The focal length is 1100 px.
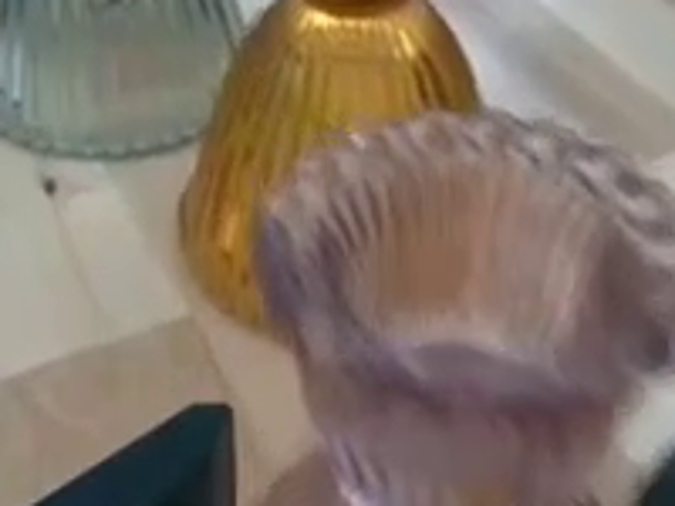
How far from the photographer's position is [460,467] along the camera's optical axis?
91 millimetres

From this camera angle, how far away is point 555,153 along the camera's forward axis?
10.1 cm

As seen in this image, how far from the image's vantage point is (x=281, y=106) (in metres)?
0.200

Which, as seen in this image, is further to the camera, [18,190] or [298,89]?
[18,190]

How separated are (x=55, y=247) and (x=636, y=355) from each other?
0.540 ft

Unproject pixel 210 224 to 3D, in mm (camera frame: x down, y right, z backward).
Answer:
(-6, -25, -217)

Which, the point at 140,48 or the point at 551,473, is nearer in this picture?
the point at 551,473

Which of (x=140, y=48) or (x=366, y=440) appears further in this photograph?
(x=140, y=48)

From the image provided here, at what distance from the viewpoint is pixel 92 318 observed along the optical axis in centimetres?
21.4

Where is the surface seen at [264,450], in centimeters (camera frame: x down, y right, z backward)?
(3.4, -1.2, -18.9)

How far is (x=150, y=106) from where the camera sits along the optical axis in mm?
251

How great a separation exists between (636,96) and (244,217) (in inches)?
4.56

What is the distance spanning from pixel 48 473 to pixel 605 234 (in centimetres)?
12.2

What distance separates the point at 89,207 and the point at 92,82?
0.097 ft

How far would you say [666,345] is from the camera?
8.7cm

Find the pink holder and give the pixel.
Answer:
(453, 463)

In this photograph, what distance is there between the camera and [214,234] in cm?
21.6

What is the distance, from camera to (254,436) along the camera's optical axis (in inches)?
7.57
